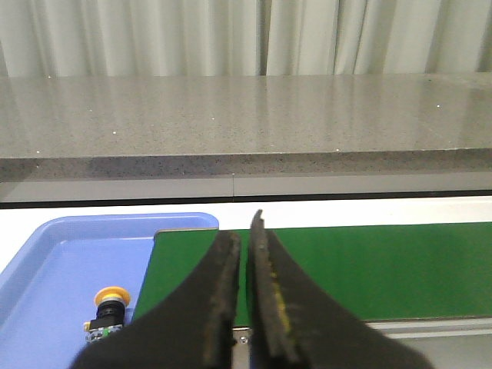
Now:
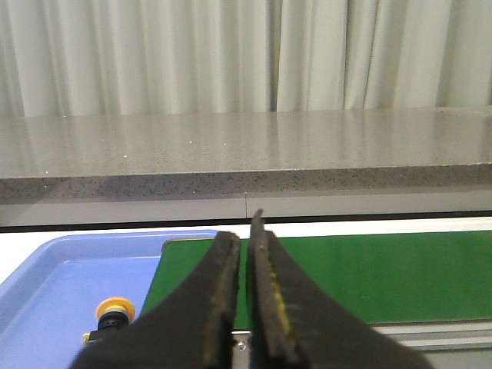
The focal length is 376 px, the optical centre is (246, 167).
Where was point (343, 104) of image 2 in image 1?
[333, 68]
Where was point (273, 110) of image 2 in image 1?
[262, 73]
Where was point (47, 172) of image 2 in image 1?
[38, 152]
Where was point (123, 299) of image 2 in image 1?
[119, 288]
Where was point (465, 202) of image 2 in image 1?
[440, 184]
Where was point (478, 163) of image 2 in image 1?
[455, 148]
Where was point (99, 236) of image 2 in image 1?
[93, 218]
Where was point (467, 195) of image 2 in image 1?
[442, 178]
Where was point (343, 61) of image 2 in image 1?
[335, 24]
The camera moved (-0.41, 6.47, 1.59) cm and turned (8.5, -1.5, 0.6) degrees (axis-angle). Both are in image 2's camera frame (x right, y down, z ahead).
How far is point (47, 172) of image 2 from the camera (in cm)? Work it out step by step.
In image 1: (38, 152)
Lens distortion: small
Corrected for the turn = (38, 152) rotated by (-8.5, 1.5, -0.6) degrees = (50, 210)
Parallax in y = 210 - 172 = 38 px
Pixels from centre = 210 - 167 = 43 px
Depth = (focal length · move down - pixels from centre · move ahead) / parallax = (376 · 6.47 - 43 · 1.59) / 38 = (2432.72 - 68.37) / 38 = 2364.35 / 38 = 62.2 cm
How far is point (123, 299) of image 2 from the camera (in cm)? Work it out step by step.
In image 1: (119, 288)
Lens distortion: small
Corrected for the turn = (119, 288) rotated by (-8.5, 1.5, -0.6) degrees = (124, 353)
Parallax in y = 353 - 299 = 54 px
Pixels from centre = 353 - 167 = 186 px
Depth = (focal length · move down - pixels from centre · move ahead) / parallax = (376 · 6.47 - 186 · 1.59) / 54 = (2432.72 - 295.74) / 54 = 2136.98 / 54 = 39.6 cm
